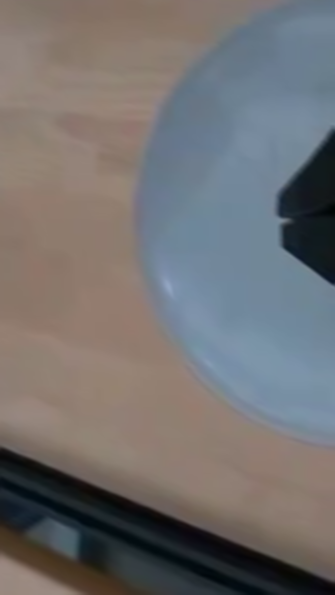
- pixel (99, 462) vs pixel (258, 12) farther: pixel (99, 462)
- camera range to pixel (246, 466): 326 millimetres
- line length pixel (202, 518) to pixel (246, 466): 43 millimetres
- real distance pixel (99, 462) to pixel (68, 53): 229 millimetres
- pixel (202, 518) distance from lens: 344 millimetres
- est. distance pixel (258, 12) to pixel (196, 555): 270 millimetres
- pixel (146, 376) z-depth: 346 millimetres
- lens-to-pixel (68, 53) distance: 335 millimetres
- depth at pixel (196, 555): 329 millimetres
